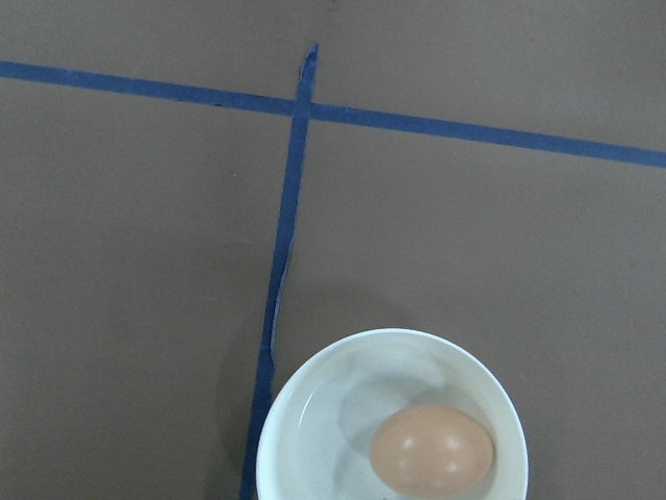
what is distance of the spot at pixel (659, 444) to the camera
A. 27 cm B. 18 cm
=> A
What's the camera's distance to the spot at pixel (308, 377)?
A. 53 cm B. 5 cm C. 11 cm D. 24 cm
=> D
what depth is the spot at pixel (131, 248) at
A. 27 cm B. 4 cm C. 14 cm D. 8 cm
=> A
